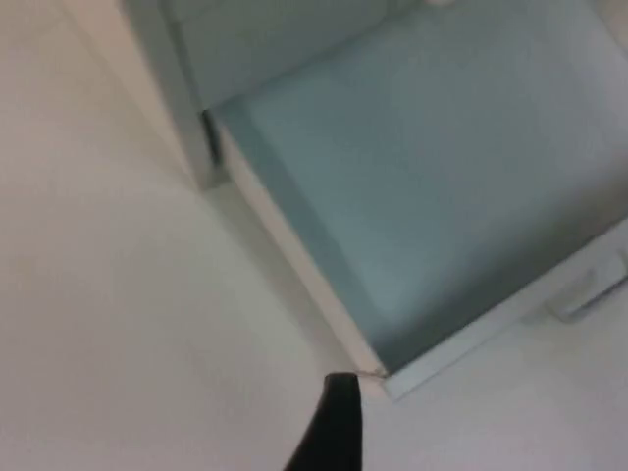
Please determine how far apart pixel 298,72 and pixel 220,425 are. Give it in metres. 0.241 m
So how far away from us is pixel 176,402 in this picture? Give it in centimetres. 36.5 cm
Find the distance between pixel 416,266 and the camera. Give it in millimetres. 403 mm
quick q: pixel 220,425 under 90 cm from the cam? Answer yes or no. yes
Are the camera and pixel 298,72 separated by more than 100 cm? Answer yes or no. no
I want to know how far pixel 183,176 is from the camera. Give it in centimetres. 40.8 cm
